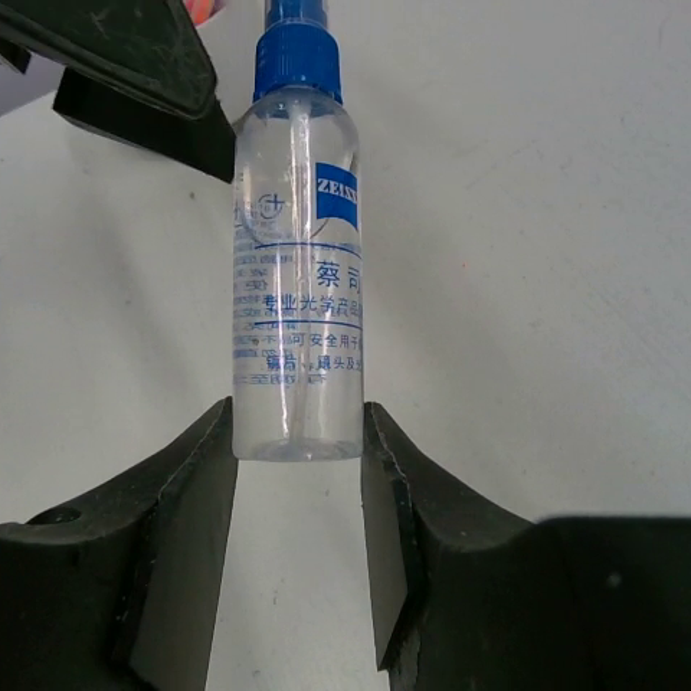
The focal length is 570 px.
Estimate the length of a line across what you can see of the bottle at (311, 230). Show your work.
Actual size ~ 3.0 cm
Opposite edges: (235, 230), (359, 230)
Size in pixels = 359 - 235 = 124 px
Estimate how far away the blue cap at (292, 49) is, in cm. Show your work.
Actual size ~ 2.1 cm
Opposite edges: (256, 49), (336, 51)
Size in pixels = sqrt((336 - 256)**2 + (51 - 49)**2) = 80 px
Distance from the camera = focal length * actual size / size in pixels = 570 * 2.1 / 80 = 15.0 cm
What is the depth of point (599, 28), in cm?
44.5
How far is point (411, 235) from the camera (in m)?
0.376
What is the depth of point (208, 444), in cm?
11.3
